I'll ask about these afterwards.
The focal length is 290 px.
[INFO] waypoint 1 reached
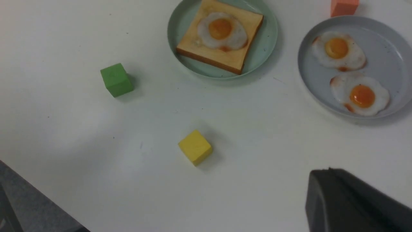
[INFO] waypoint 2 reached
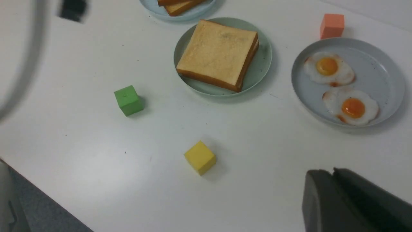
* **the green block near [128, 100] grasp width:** 3.8 centimetres
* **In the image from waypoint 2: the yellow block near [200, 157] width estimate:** 4.6 centimetres
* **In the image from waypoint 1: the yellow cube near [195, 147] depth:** 42.9 centimetres
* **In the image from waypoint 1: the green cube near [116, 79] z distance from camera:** 46.7 centimetres
